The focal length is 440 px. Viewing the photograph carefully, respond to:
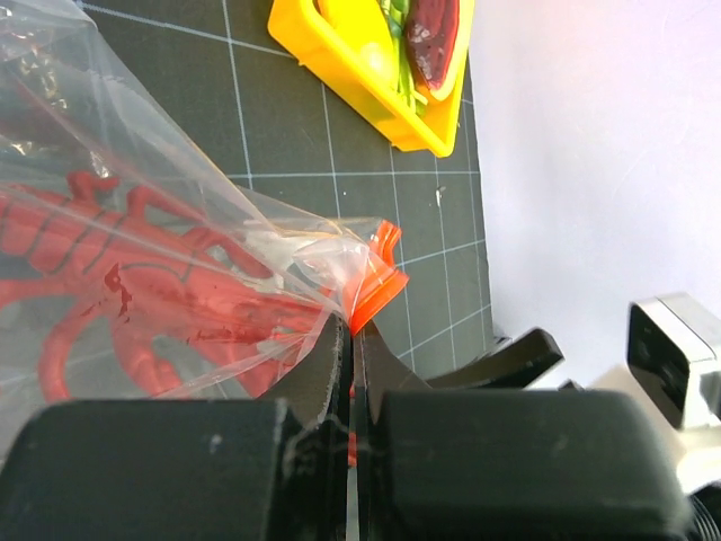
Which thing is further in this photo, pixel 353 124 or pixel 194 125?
pixel 353 124

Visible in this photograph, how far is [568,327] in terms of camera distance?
0.714 meters

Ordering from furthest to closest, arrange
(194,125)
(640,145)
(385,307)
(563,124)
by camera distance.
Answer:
(563,124) → (640,145) → (385,307) → (194,125)

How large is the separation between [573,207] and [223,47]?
0.549 metres

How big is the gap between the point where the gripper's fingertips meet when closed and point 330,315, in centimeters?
1.1

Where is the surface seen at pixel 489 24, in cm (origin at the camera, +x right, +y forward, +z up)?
(20.5, 70.2, 39.8)

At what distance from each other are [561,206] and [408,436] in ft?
2.392

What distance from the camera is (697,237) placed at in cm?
58.7

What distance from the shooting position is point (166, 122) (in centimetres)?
30.8

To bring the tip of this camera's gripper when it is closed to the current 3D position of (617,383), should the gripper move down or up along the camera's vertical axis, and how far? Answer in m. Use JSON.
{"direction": "down", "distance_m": 0.032}

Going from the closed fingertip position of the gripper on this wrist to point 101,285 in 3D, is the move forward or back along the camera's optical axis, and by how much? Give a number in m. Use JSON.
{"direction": "forward", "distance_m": 0.113}

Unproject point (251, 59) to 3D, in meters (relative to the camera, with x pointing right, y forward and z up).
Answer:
(-0.092, 0.368, 0.179)

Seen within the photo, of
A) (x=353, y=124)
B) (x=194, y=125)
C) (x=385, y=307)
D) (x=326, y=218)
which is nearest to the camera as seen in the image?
(x=194, y=125)

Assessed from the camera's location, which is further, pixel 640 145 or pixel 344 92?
pixel 640 145

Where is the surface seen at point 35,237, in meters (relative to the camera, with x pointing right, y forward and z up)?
(-0.181, 0.242, 0.020)

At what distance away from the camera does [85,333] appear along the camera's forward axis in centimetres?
26.0

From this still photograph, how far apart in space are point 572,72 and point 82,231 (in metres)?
0.667

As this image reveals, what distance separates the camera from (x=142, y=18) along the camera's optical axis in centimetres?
29.8

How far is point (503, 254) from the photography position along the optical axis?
755 millimetres

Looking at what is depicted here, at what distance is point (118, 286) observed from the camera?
26.6 cm

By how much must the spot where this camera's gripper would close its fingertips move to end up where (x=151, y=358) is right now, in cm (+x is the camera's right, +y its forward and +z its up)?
(-13.0, 13.1, -3.7)

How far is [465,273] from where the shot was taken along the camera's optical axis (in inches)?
26.30

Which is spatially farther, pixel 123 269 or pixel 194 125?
pixel 194 125

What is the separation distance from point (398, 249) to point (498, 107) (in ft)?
1.153

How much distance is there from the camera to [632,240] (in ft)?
2.081

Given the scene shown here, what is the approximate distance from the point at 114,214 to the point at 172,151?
60mm

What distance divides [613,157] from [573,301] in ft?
0.737
